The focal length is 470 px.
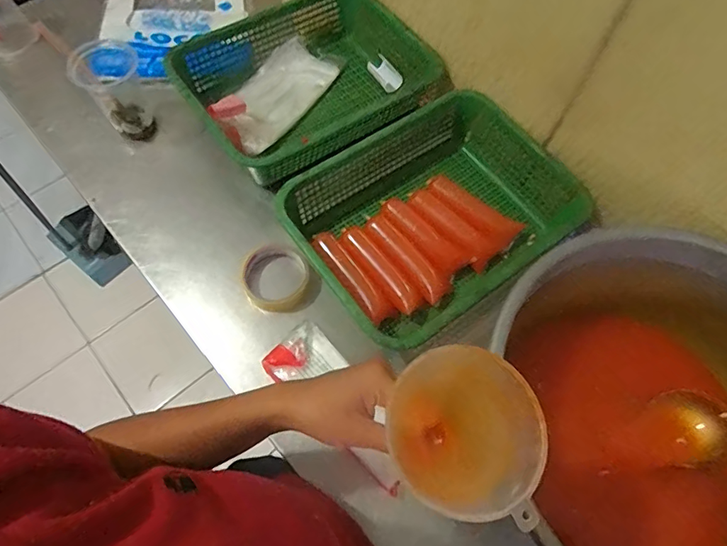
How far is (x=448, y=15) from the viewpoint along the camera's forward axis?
2.146 feet

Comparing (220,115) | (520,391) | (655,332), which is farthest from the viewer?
(220,115)

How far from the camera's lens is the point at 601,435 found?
570 millimetres

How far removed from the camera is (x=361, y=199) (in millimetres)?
689

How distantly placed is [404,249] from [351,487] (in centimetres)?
29.0

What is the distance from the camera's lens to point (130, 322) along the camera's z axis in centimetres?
141.8

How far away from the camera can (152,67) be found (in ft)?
2.461

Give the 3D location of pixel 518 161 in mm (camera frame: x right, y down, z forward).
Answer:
(219, -158, 673)

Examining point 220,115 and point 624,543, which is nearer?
point 624,543

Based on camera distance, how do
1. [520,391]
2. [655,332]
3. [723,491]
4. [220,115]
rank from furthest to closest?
1. [220,115]
2. [655,332]
3. [723,491]
4. [520,391]

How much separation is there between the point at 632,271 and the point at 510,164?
225 millimetres

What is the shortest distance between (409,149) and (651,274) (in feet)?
1.142

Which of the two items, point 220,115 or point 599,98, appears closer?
point 599,98

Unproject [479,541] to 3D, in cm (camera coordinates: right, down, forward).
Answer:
(12.0, 27.7, 49.1)

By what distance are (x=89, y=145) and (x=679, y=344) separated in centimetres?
81.6

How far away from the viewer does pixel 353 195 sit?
677 mm

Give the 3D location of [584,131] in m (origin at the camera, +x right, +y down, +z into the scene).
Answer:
(0.269, -0.172, 0.578)

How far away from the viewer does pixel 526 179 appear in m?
0.675

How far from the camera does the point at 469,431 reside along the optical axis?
0.294 m

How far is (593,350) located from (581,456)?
128 mm

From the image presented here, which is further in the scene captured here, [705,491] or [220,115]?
[220,115]

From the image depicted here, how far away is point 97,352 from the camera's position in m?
1.410

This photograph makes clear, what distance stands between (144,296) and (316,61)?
95.2 cm
